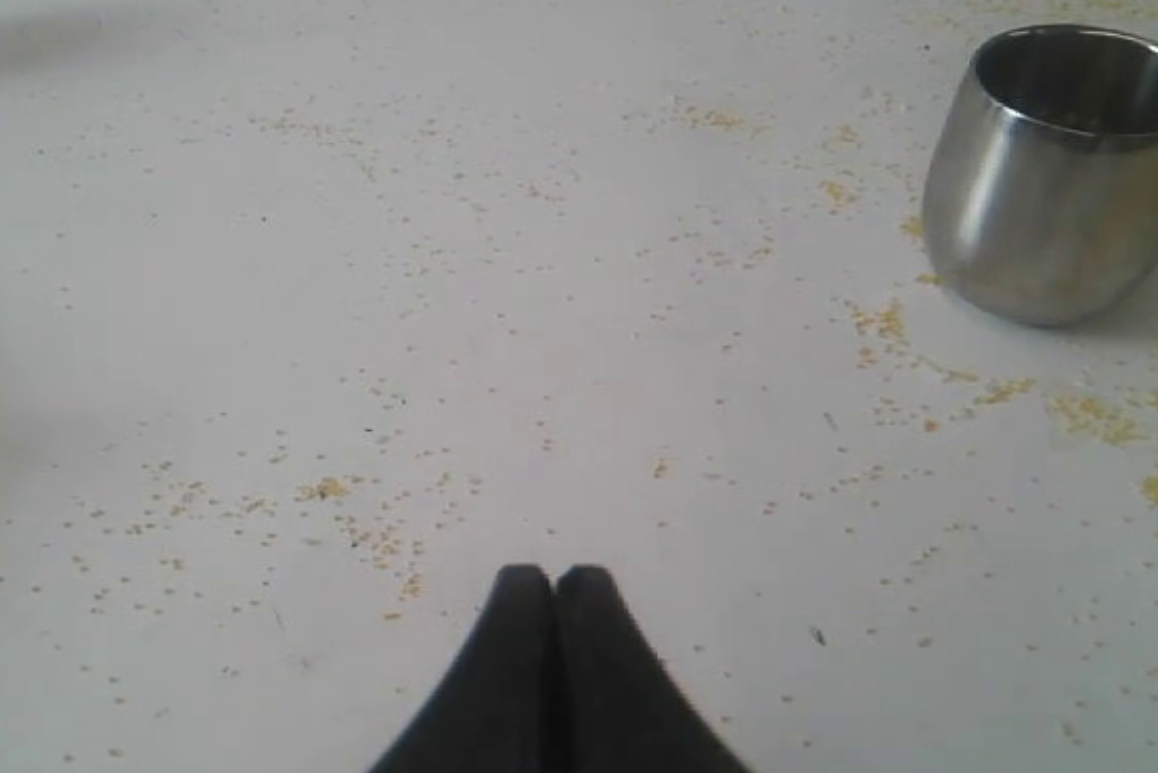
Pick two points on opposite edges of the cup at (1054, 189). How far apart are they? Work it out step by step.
True size ≈ 9.3 cm
Opposite edges: (1007, 318), (1114, 31)
Apparent size = √((1114 - 1007)² + (318 - 31)²) = 306 px
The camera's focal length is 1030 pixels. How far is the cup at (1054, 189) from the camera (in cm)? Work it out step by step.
Depth = focal length × true size / apparent size = 1030 × 9.3 / 306 = 31.3 cm
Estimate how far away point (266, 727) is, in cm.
25.1
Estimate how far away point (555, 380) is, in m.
0.336
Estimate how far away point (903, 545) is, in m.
0.280
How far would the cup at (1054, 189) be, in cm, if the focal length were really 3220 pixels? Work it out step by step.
Depth = focal length × true size / apparent size = 3220 × 9.3 / 306 = 97.9 cm
